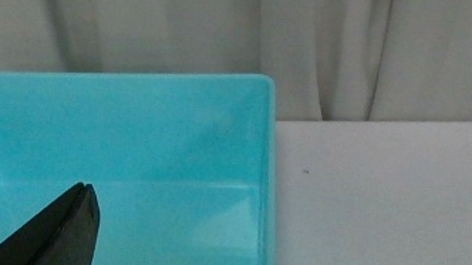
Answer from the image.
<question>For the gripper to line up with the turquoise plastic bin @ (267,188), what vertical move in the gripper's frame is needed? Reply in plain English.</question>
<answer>Target offset 15.6 centimetres down.</answer>
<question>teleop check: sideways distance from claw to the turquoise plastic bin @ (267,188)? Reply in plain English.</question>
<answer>Looks like 0.8 centimetres to the left.</answer>
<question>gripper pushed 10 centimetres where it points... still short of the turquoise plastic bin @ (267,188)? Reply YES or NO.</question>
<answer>YES</answer>
